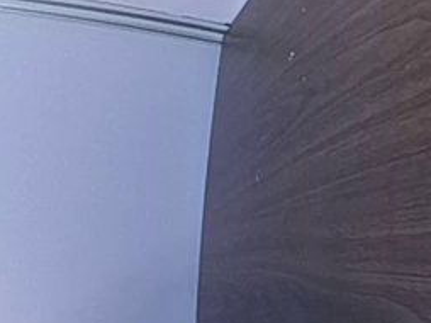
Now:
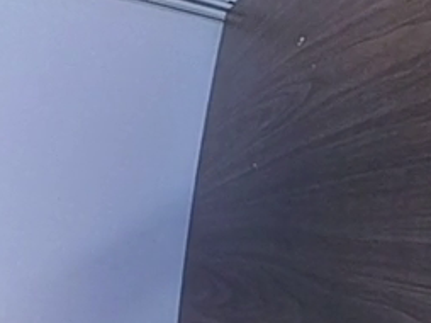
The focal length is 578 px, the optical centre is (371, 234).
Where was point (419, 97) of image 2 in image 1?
[397, 98]
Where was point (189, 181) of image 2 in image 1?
[198, 200]
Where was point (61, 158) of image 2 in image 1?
[73, 186]
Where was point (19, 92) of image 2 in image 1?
[28, 125]
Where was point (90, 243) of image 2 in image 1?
[106, 267]
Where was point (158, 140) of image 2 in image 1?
[166, 162]
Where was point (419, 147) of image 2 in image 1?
[400, 144]
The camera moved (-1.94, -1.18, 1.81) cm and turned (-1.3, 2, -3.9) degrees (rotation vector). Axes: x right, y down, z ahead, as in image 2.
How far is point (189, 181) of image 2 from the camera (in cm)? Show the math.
Match in image 1: (198, 200)
Lens distortion: too large to triangulate
Depth by eye ≈ 87.8 cm
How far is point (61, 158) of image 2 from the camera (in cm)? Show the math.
Match in image 1: (73, 186)
Lens distortion: too large to triangulate
Depth by eye ≈ 78.1 cm
